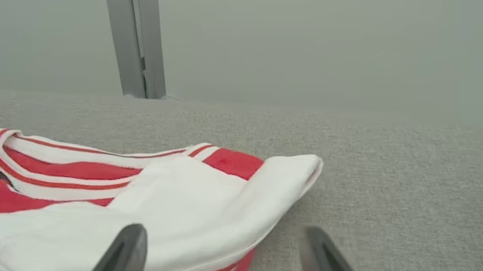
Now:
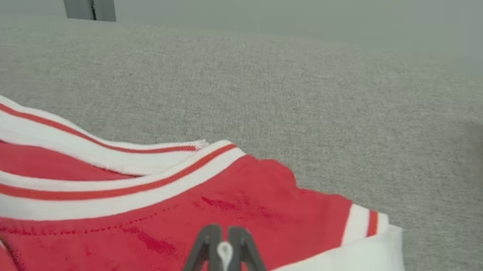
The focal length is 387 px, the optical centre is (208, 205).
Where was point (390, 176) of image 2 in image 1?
[436, 249]
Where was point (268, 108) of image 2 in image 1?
[317, 183]
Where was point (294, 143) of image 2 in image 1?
[344, 217]
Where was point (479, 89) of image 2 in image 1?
out of view
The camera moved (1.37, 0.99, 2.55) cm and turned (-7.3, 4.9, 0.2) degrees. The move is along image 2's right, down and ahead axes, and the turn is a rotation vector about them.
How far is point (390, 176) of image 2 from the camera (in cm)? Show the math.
Same point in image 1: (436, 249)
Lens distortion: small
Without the rotation = (436, 249) rotated by (7.3, -4.9, -0.2) degrees = (392, 198)
Disparity in y = 198 - 176 = 22 px
Pixels from centre = 198 - 205 = -7 px
Depth = (focal length × move down - pixels from centre × move ahead) / disparity = (387 × 0.99 - (-7) × 2.55) / 22 = (383.13 - (-17.85)) / 22 = 400.98 / 22 = 18.2 cm
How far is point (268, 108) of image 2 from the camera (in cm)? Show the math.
Same point in image 1: (317, 183)
Lens distortion: small
Without the rotation = (317, 183) rotated by (7.3, -4.9, -0.2) degrees = (283, 134)
Disparity in y = 134 - 108 = 26 px
Pixels from centre = 134 - 205 = -71 px
Depth = (focal length × move down - pixels from centre × move ahead) / disparity = (387 × 0.99 - (-71) × 2.55) / 26 = (383.13 - (-181.05)) / 26 = 564.18 / 26 = 21.7 cm
